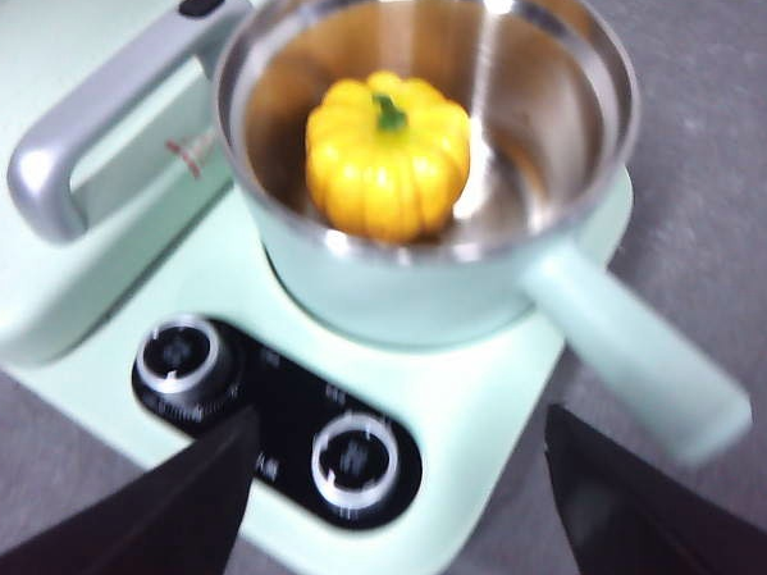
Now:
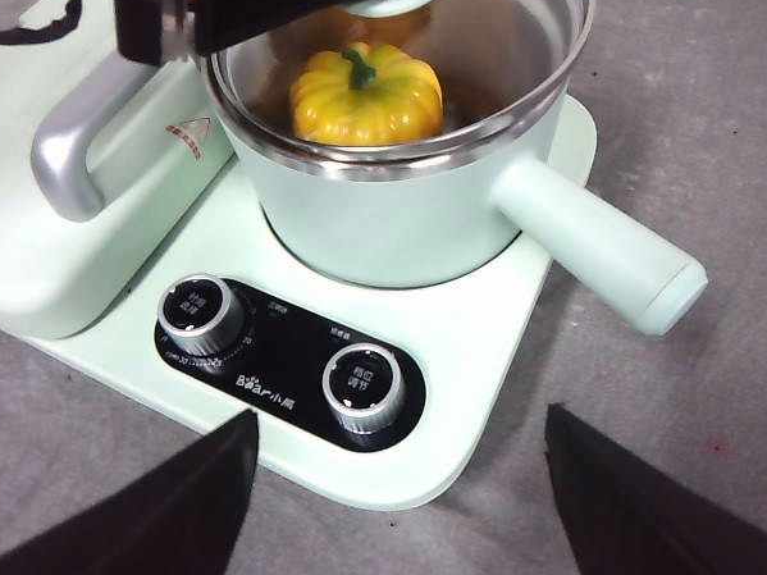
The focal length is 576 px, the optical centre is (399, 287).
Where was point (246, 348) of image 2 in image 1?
[231, 402]
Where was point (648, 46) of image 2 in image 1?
[691, 88]
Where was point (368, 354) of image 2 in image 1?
[364, 436]
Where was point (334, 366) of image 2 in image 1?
[326, 446]
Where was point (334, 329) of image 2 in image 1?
[329, 391]
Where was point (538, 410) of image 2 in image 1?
[536, 481]
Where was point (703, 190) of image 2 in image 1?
[733, 258]
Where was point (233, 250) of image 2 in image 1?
[227, 283]
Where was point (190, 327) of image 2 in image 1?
[171, 373]
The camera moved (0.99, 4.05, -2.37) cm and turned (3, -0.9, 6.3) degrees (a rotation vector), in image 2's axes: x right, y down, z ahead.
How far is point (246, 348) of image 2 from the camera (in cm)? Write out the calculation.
In image 1: (231, 402)
Lens distortion: small
Corrected for the turn = (231, 402) rotated by (-3, 0.9, -6.3) degrees = (254, 451)
Parallax in y = 451 − 348 = 103 px
Pixels from centre = 451 − 287 = 164 px
Depth = (focal length × move down − pixels from centre × move ahead) ÷ parallax = (576 × 4.05 − 164 × (-2.37)) ÷ 103 = (2332.8 − (-388.68)) ÷ 103 = 2721.48 ÷ 103 = 26.4 cm
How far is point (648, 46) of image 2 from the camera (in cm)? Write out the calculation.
In image 1: (691, 88)
Lens distortion: small
Corrected for the turn = (691, 88) rotated by (-3, 0.9, -6.3) degrees = (675, 89)
Parallax in y = 89 − 46 = 43 px
Pixels from centre = 89 − 287 = -198 px
Depth = (focal length × move down − pixels from centre × move ahead) ÷ parallax = (576 × 4.05 − (-198) × (-2.37)) ÷ 43 = (2332.8 − 469.26) ÷ 43 = 1863.54 ÷ 43 = 43.3 cm
